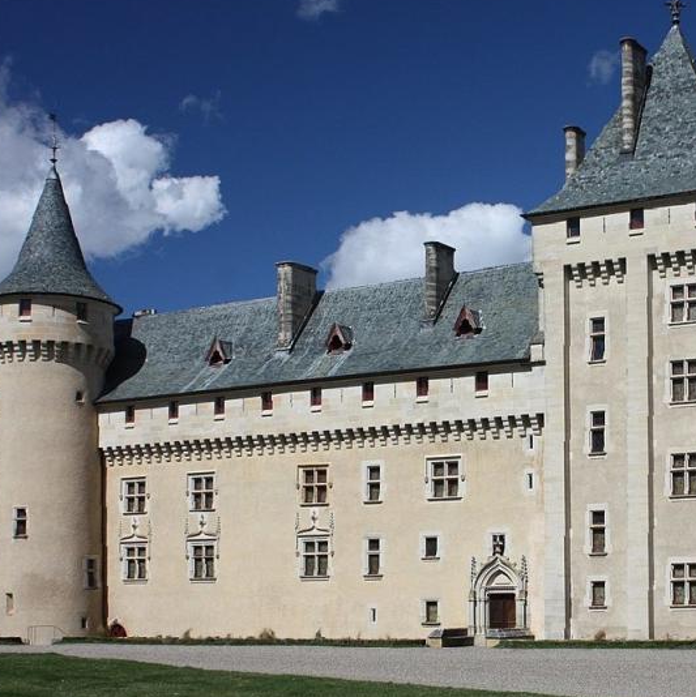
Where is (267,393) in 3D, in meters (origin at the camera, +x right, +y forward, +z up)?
(-2.62, 47.77, -1.46)

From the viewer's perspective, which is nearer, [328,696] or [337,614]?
[328,696]

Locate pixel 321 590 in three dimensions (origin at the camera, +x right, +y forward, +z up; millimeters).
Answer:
(-813, 45651, -7527)

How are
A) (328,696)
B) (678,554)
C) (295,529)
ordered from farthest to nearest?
1. (295,529)
2. (678,554)
3. (328,696)

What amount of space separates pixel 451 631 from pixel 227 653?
279 inches

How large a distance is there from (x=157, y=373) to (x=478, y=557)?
47.0 ft

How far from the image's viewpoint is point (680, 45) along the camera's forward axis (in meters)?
43.3

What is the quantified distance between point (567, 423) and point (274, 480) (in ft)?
35.5

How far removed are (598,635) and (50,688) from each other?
17.8 m

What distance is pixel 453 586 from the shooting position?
141 feet

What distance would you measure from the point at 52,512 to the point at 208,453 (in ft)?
18.3

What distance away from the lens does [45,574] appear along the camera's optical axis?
160 ft

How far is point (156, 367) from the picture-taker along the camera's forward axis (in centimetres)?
5164

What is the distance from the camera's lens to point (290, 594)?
4620cm

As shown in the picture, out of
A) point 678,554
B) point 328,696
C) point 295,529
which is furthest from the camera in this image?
point 295,529

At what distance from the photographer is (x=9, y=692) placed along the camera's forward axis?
997 inches

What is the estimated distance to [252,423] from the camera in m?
47.9

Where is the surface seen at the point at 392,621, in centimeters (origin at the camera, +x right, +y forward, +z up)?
(133, 4399, -820)

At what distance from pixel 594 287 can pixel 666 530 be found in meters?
7.06

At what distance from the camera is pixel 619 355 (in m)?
40.5

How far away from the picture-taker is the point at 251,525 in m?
47.5

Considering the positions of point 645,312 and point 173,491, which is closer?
point 645,312

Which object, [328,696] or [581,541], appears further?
[581,541]
